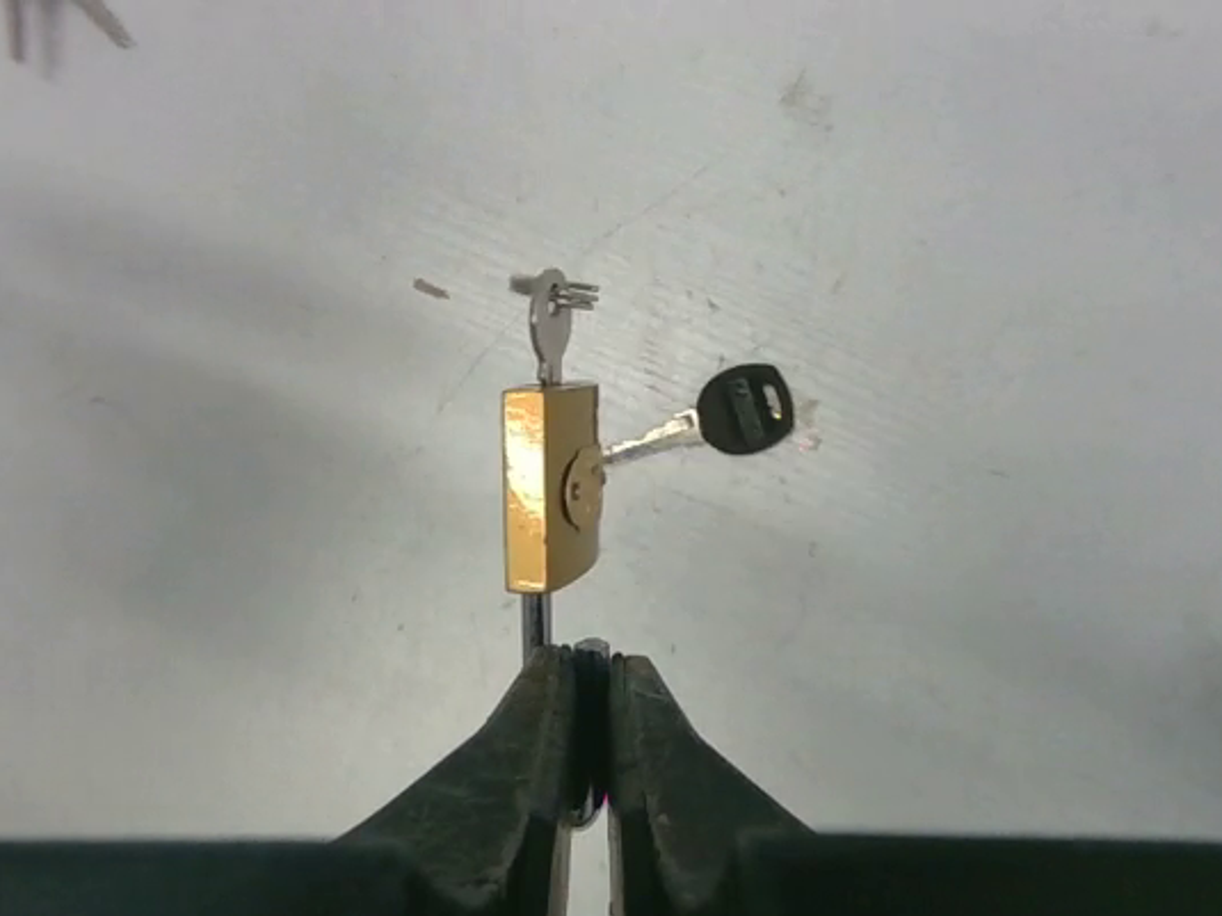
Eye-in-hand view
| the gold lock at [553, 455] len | 0.031 metres |
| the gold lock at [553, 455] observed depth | 0.155 metres |
